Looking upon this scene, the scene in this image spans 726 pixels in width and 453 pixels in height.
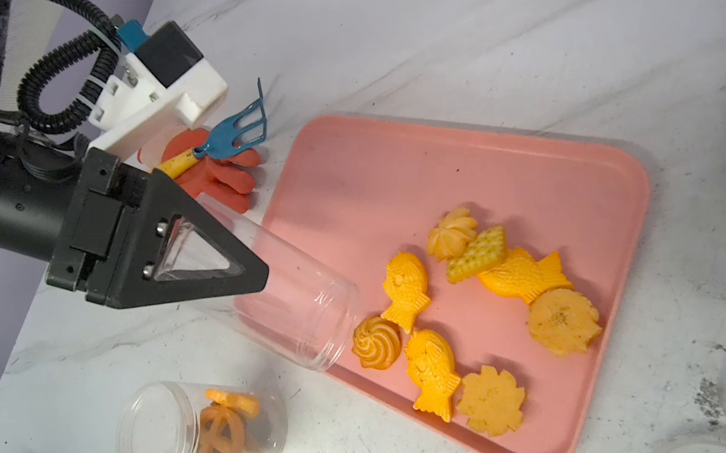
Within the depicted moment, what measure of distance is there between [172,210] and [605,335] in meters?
0.267

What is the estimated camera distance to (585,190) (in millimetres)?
315

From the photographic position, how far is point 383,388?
32.2 cm

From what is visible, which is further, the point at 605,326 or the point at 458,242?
the point at 458,242

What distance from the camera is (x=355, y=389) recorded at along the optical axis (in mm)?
318

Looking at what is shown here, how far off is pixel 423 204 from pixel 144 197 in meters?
0.233

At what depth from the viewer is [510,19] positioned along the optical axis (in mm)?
396

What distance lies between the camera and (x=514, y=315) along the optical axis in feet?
0.997

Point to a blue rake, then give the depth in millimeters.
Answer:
(236, 131), 482 millimeters

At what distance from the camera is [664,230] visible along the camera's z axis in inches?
11.45

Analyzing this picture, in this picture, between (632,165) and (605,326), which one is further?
(632,165)

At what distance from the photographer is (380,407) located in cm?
32.1

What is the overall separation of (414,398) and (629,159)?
21.8 cm

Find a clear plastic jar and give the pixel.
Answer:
(298, 305)

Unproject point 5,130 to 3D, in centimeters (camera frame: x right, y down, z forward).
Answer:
(-18.5, -4.6, 20.3)

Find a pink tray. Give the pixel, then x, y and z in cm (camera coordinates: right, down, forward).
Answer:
(386, 179), at (2.0, -3.9, 38.7)

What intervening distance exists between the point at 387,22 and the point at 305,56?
0.327 feet

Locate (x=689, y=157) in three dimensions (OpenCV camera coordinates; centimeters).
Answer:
(21.9, -4.1, 30.2)

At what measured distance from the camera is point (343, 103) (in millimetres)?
443

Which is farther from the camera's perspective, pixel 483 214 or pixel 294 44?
pixel 294 44
